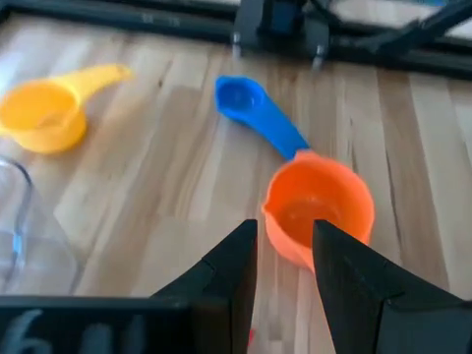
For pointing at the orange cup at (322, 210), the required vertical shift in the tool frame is down.
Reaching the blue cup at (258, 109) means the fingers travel 13mm left, 9mm up and 252mm forward.
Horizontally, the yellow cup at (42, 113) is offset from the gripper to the left.
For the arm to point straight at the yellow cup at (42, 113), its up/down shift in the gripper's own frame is 8mm up.
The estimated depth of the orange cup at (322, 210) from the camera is 302mm.
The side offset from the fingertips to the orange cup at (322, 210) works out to 48mm right.
